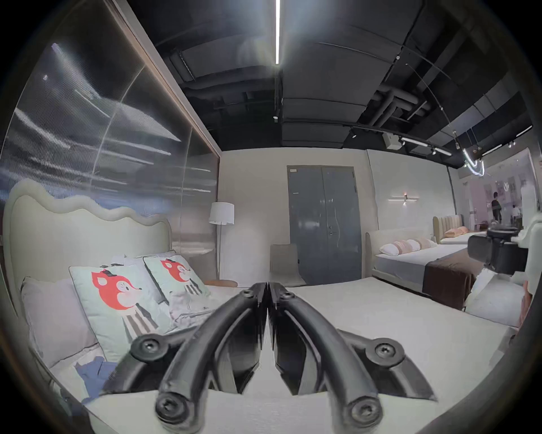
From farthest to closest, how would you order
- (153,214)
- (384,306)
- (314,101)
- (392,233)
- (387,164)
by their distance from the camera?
1. (387,164)
2. (392,233)
3. (314,101)
4. (153,214)
5. (384,306)

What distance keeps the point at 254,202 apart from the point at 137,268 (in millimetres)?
2446

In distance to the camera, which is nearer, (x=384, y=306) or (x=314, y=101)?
(x=384, y=306)

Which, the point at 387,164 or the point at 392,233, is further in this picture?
the point at 387,164

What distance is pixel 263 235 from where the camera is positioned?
2906mm

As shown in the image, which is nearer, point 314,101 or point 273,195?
point 314,101

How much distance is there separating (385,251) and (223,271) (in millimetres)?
2977

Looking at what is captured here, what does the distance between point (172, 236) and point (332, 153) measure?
322.3 centimetres

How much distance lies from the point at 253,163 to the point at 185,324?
2988mm

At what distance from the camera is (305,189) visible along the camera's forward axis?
118.76 inches

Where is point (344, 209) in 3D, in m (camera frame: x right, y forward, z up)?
(1.428, 2.945, 0.150)

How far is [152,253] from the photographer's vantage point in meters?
1.088

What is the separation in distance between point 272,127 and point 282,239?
2.407m

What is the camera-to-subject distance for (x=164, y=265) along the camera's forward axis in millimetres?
853

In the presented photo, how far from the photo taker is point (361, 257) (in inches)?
111.21

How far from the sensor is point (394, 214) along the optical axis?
286.5 cm

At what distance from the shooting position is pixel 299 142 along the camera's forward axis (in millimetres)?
2985

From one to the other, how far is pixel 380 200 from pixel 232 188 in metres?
3.109

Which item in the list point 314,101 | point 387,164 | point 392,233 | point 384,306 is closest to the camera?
point 384,306

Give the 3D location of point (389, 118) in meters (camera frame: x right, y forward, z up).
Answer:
(3.067, 2.884, 2.553)

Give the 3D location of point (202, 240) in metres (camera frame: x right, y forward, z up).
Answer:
(-1.052, 2.297, -0.366)

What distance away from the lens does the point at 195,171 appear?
2127mm

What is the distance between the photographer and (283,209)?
296.7 cm
